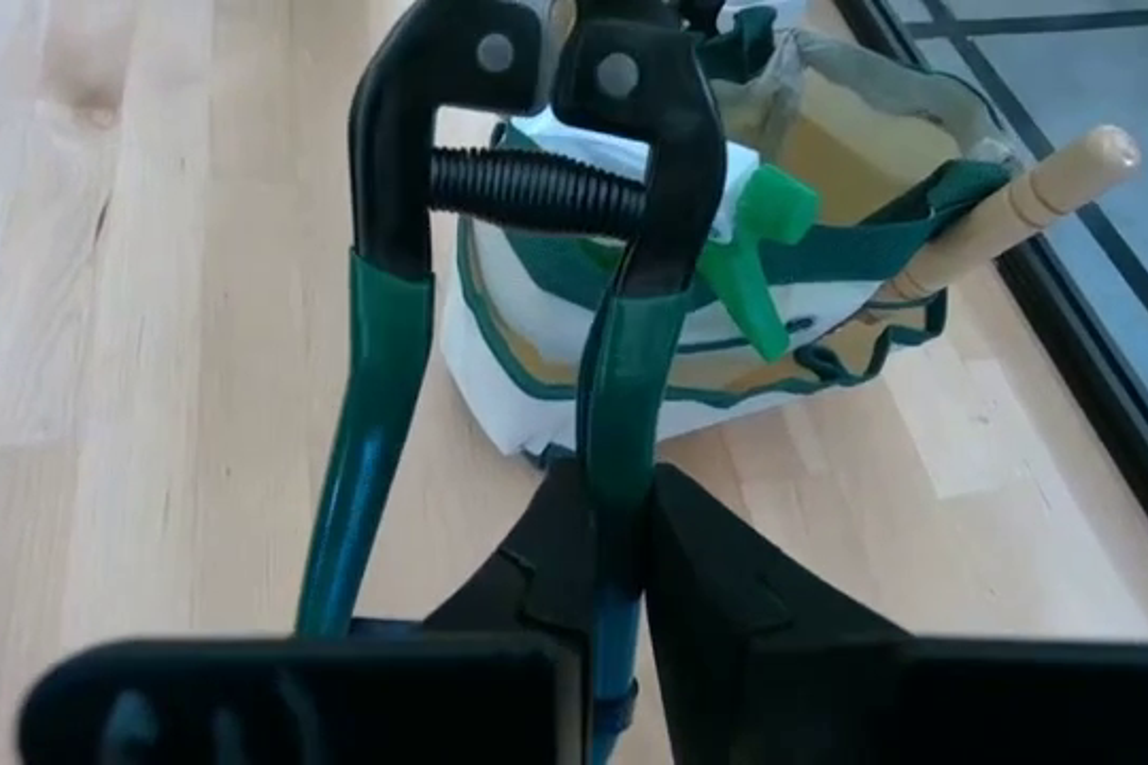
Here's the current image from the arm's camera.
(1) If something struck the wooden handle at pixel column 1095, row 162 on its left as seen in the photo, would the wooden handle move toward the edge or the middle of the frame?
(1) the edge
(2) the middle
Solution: 1
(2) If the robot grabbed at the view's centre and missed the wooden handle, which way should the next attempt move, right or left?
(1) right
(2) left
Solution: 1
